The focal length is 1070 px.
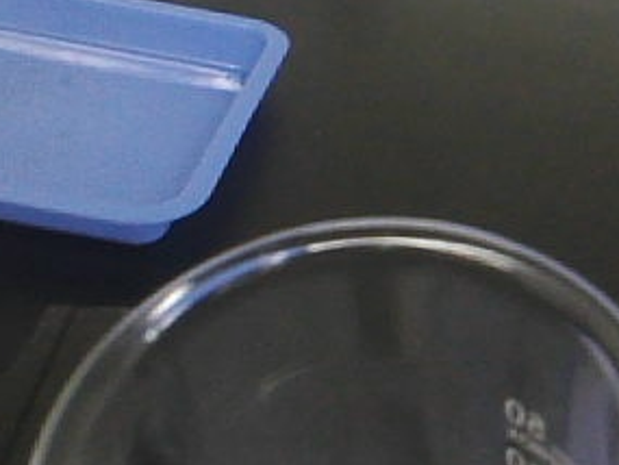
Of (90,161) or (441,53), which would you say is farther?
(441,53)

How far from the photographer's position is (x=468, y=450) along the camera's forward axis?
12.0 cm

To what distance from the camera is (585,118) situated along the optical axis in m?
0.724

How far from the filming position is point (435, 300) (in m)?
0.117

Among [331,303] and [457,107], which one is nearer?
[331,303]

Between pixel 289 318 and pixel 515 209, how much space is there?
514 mm

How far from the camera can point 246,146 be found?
0.648 metres

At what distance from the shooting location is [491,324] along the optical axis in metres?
0.114

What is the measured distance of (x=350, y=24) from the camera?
0.820 metres

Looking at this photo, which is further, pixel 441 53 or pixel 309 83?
pixel 441 53

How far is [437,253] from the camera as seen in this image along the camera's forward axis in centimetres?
11.6

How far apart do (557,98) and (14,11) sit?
0.383 m

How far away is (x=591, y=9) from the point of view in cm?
90.4

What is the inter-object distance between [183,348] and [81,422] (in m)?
0.016

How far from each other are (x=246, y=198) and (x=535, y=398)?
48.9 cm

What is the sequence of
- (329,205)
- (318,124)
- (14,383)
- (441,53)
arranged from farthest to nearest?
(441,53) > (318,124) > (329,205) > (14,383)

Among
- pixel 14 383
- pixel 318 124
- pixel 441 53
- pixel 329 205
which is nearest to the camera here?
pixel 14 383

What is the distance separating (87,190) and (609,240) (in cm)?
29.0

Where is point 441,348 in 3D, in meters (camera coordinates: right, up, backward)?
(0.014, -0.013, -0.118)

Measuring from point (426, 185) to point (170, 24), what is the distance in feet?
0.737

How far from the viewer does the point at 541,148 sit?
682 mm

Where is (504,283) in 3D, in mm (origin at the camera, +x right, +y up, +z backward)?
(20, -5, -113)

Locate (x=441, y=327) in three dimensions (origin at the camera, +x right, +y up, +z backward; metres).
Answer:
(0.014, -0.010, -0.117)
